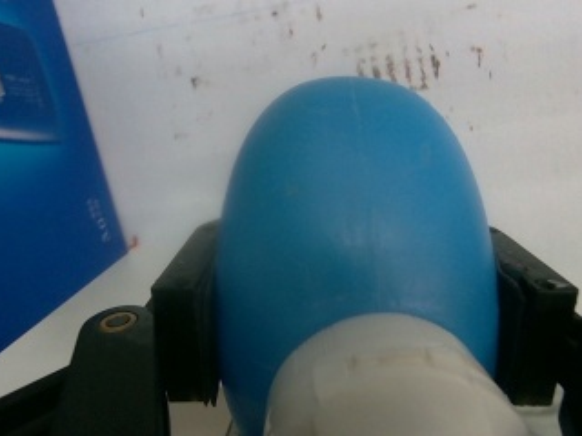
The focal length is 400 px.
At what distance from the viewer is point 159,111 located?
30.0 cm

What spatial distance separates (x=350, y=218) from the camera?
7.2 centimetres

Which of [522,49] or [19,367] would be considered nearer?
[522,49]

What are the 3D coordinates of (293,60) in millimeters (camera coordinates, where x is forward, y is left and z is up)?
(292, -2, 116)

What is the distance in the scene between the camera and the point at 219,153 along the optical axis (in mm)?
308

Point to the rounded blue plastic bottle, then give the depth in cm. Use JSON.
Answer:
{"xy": [357, 218], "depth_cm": 7.2}

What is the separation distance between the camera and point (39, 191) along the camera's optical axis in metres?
0.228

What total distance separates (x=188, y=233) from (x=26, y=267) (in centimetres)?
12.8

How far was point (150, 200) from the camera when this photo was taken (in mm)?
316

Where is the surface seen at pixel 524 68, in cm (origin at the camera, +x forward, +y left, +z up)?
(29.4, -17.9, 11.5)

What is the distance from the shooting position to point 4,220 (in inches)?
7.84

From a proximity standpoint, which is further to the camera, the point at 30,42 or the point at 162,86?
the point at 162,86

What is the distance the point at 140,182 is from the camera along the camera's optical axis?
0.312m

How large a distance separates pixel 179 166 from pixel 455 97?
22.0 cm

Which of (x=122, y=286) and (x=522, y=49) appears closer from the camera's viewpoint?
(x=522, y=49)

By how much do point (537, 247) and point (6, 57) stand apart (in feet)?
1.312

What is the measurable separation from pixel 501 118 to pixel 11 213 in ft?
1.086

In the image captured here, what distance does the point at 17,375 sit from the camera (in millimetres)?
351
